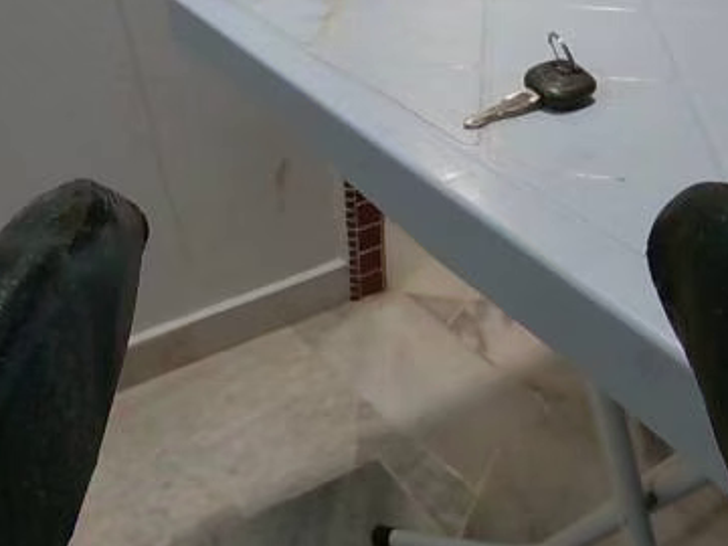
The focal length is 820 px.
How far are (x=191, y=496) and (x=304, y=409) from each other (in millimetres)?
217

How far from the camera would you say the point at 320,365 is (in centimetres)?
138.4

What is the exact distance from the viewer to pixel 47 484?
74 mm

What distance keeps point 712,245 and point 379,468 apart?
3.780 ft

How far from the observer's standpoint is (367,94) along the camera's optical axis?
481 millimetres

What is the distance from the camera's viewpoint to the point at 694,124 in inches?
16.83

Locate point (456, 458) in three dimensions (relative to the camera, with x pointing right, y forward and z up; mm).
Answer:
(130, 1215, -263)

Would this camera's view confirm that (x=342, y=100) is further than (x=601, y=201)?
Yes

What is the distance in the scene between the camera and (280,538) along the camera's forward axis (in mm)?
1128

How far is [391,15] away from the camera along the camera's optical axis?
588 millimetres

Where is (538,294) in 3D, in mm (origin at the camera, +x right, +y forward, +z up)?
(73, 347, -8)

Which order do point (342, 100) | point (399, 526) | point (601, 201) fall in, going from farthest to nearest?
point (399, 526) > point (342, 100) > point (601, 201)

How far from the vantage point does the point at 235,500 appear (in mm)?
1182

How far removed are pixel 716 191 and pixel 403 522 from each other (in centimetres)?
109.2

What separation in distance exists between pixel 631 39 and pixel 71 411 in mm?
513

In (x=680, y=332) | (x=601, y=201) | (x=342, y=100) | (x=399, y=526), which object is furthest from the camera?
(x=399, y=526)

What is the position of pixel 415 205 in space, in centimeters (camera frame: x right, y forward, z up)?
(2.5, 41.3, 3.4)

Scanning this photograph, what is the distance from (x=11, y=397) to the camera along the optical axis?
66 mm

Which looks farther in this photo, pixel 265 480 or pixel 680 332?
pixel 265 480

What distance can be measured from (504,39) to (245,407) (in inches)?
35.74

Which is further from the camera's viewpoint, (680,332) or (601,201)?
(601,201)

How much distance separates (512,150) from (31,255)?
361 mm

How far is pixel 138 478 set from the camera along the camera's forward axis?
4.015ft
